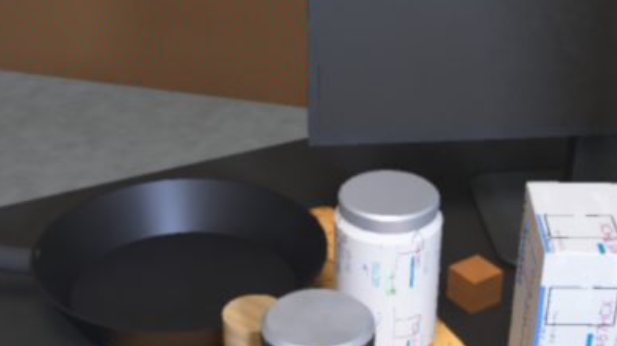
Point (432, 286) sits 832 mm from the camera.
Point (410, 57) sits 947 mm from the camera.
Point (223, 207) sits 1012 mm from the camera.
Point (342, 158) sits 1156 mm from the camera.
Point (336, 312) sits 717 mm from the camera.
